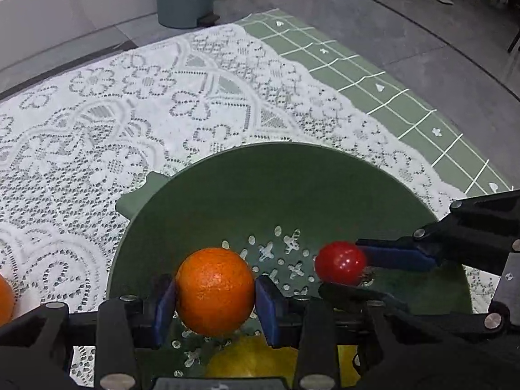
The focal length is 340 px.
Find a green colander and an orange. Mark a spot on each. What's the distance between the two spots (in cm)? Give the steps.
Green colander: pixel (289, 182), depth: about 22.5 cm
Orange: pixel (214, 290), depth: about 14.2 cm
Difference across the image: about 7.1 cm
Depth difference = 22.5 - 14.2 = 8.3 cm
Distance = sqrt(difference across the image^2 + depth difference^2) = sqrt(7.1^2 + 8.3^2) = 10.9 cm
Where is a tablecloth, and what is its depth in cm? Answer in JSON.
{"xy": [57, 135], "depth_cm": 32.8}
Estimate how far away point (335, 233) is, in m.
0.242
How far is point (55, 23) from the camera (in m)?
1.154
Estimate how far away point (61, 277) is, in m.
0.238
